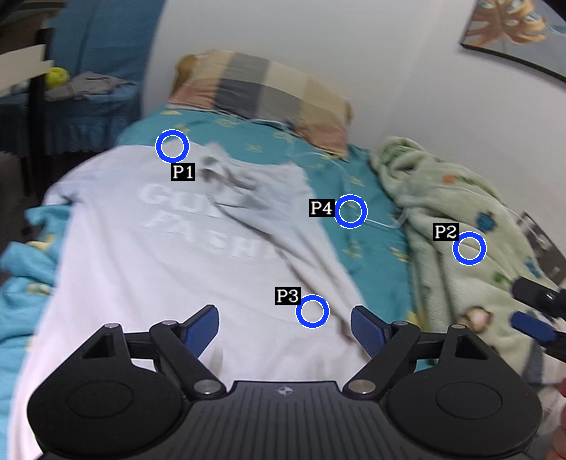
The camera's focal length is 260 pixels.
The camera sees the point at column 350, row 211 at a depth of sixty-one centimetres.
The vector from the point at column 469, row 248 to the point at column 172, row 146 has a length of sixty-one centimetres.
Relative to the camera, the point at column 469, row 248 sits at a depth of thirty-nine centimetres.
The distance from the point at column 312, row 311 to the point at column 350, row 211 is thirty-eight centimetres.
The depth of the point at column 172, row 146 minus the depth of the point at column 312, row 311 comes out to twenty centimetres.
